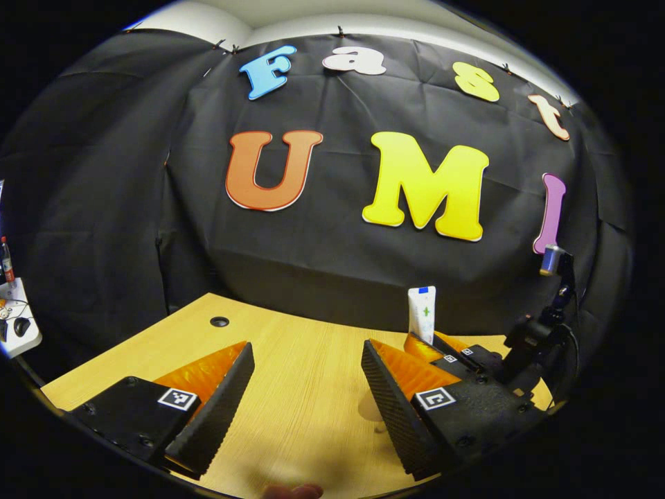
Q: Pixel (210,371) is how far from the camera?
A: 90 mm
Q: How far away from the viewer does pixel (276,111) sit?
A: 652 mm
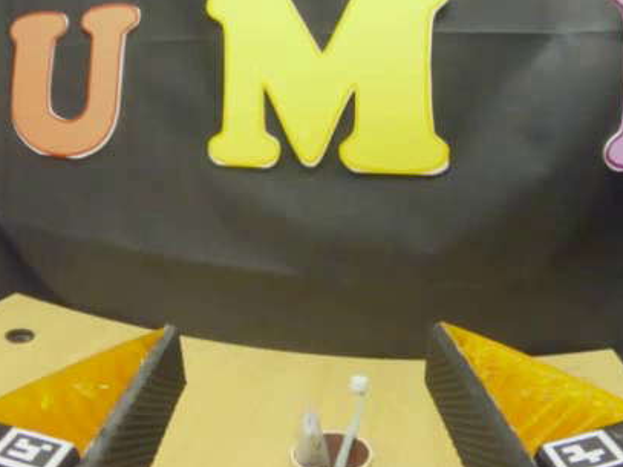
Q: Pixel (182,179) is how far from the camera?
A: 776 mm
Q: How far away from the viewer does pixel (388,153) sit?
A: 672 mm
